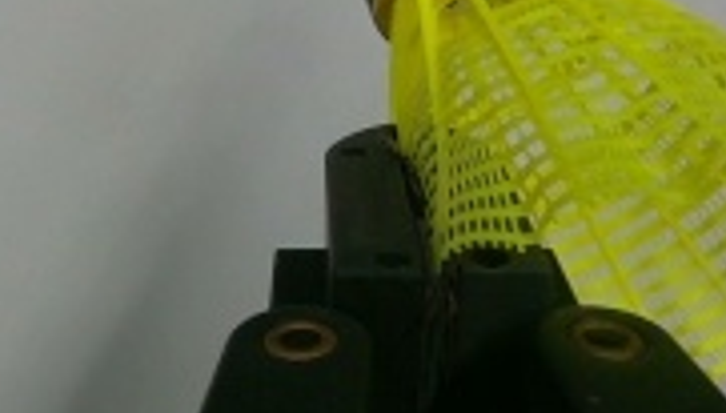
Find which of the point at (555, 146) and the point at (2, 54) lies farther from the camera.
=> point at (2, 54)
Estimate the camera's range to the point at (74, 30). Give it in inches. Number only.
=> 11.5
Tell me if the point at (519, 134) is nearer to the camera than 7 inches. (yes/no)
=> Yes.
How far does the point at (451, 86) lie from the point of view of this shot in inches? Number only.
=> 3.7
